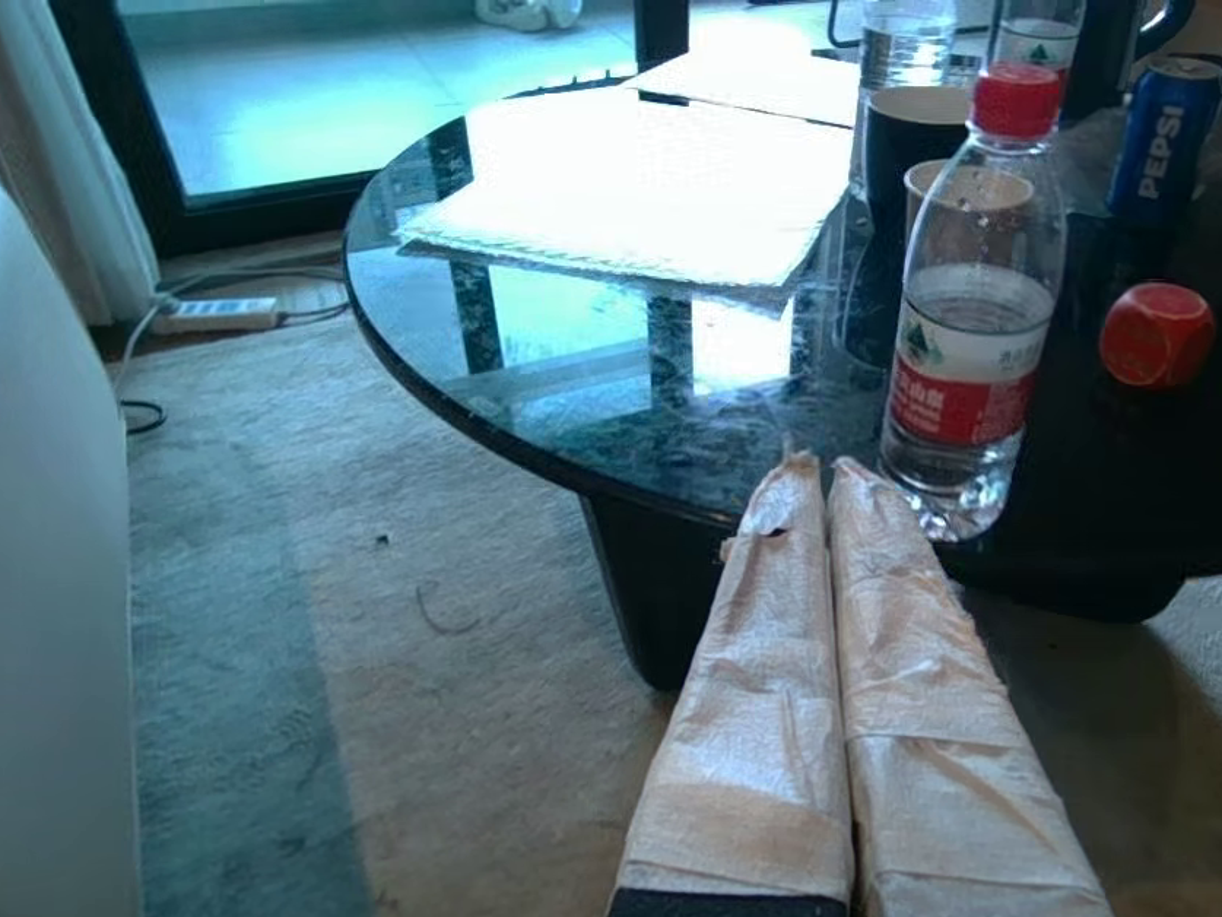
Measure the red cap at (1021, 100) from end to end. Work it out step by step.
Physical size ≈ 3.2 cm
Opposite edges: (973, 93), (1058, 107)
Size in pixels = √((1058 − 973)² + (107 − 93)²) = 86 px
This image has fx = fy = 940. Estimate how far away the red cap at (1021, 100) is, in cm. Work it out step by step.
Distance = focal length × physical size ÷ size in pixels = 940 × 3.2 ÷ 86 = 35.0 cm
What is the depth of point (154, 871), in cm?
79.0
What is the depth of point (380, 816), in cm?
83.3
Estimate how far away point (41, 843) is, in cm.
47.2
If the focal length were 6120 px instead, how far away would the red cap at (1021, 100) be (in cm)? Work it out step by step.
Distance = focal length × physical size ÷ size in pixels = 6120 × 3.2 ÷ 86 = 227.7 cm
